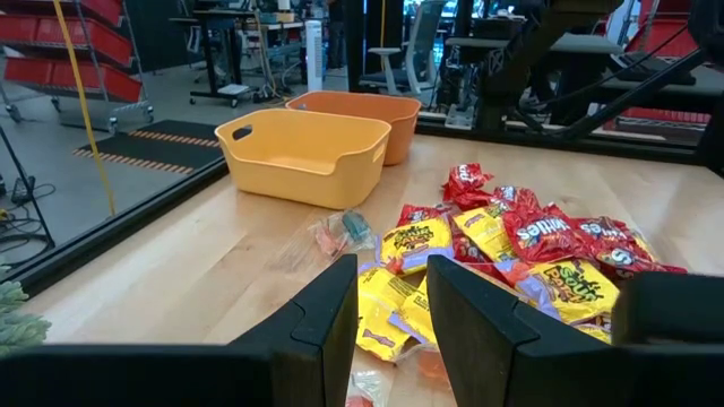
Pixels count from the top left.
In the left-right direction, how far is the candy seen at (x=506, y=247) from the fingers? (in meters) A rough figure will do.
My estimate is 0.11 m to the right.
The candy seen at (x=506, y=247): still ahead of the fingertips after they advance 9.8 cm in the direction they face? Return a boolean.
True
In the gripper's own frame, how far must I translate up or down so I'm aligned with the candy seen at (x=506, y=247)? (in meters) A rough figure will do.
Move 0.09 m down.
